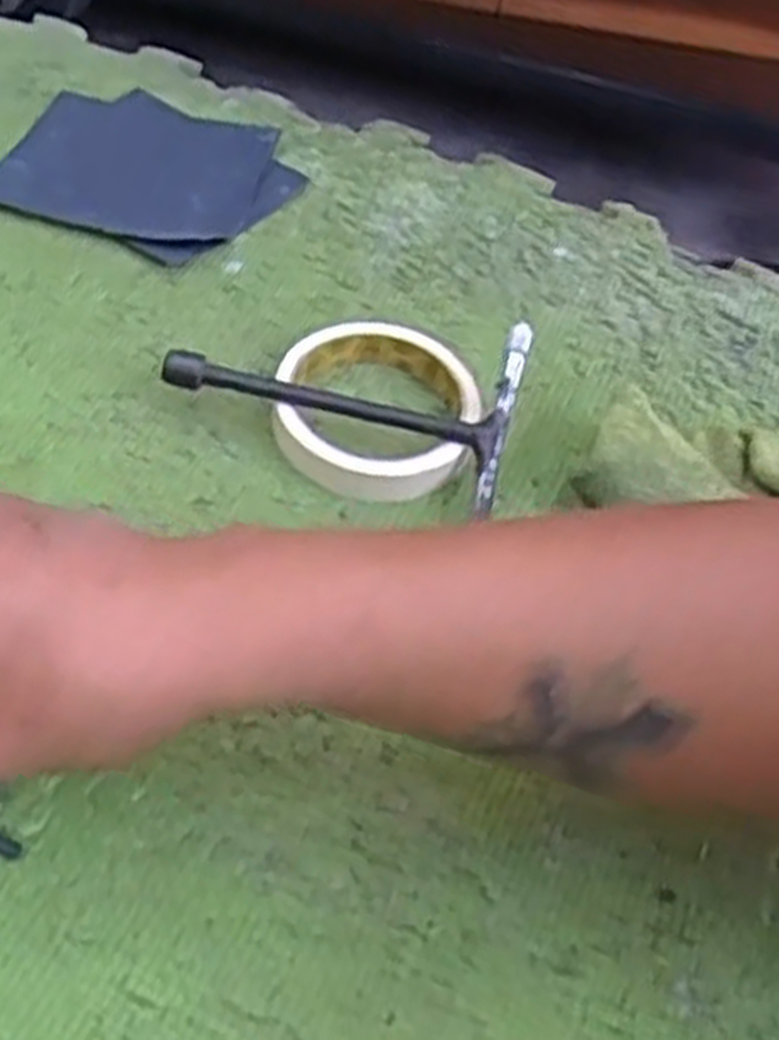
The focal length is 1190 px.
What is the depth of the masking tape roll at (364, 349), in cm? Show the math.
Endpoints: (272, 411), (483, 411)
Actual span ≈ 9.4 cm
Span in the image = 483 - 272 = 211 px
Distance = focal length * actual span / span in the image = 1190 * 9.4 / 211 = 53.0 cm
